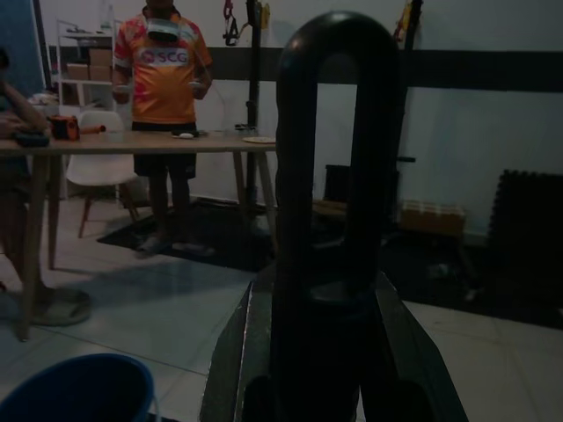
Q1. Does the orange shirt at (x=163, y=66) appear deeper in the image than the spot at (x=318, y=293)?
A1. yes

